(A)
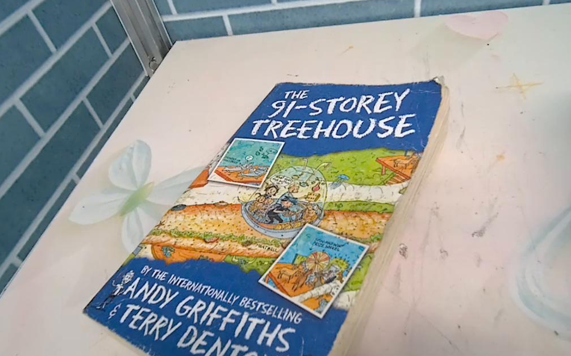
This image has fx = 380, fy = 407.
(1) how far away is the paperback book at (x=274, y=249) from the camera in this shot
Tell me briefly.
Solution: Maybe 192 millimetres.
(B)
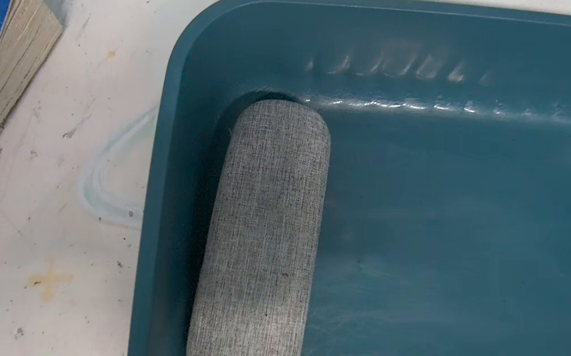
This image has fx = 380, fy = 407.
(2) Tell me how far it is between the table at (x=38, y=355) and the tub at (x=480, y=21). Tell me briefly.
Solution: About 299 millimetres, straight-line.
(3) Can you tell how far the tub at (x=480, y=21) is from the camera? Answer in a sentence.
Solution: It's roughly 205 millimetres from the lens.
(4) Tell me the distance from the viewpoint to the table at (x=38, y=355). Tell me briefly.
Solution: 218 millimetres.
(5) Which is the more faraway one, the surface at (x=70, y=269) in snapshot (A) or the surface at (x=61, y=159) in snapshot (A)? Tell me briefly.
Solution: The surface at (x=61, y=159) in snapshot (A), by depth.
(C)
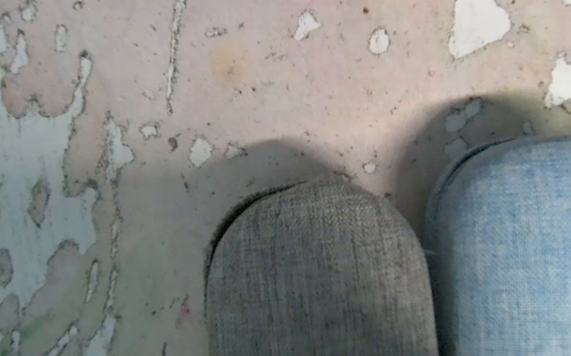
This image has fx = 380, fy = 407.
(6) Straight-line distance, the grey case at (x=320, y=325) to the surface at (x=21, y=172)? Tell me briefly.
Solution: Close to 95 millimetres.
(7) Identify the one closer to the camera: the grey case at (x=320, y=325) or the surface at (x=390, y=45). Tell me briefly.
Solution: Should be the grey case at (x=320, y=325).
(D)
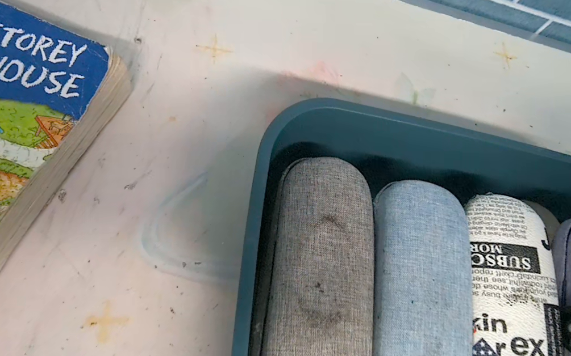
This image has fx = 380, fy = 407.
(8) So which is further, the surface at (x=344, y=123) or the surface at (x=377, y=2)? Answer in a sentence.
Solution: The surface at (x=377, y=2) is further away.
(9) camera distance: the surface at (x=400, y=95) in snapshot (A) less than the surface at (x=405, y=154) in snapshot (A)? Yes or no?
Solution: no
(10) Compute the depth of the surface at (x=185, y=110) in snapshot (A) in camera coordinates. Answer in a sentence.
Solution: I'd say 349 millimetres.
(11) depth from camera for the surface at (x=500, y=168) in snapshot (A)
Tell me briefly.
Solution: Roughly 230 millimetres from the viewpoint.
